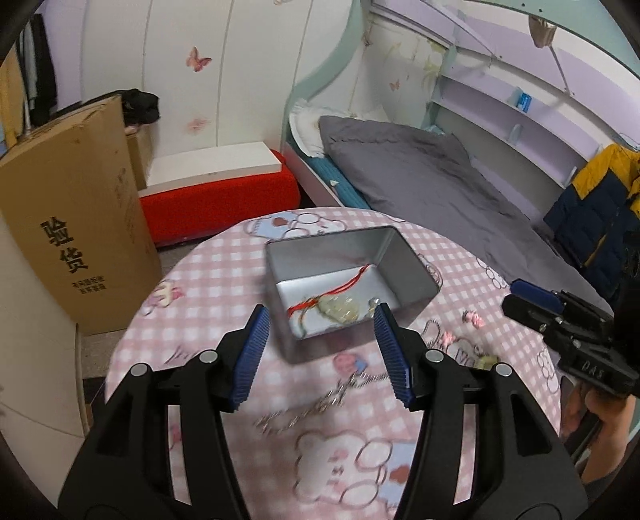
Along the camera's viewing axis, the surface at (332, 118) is 44.8 inches out.
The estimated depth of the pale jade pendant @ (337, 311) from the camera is 9.5 inches.
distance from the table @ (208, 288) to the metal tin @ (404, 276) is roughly 8.3 inches
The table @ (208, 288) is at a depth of 9.4 inches.
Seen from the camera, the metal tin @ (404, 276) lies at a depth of 10.1 inches.
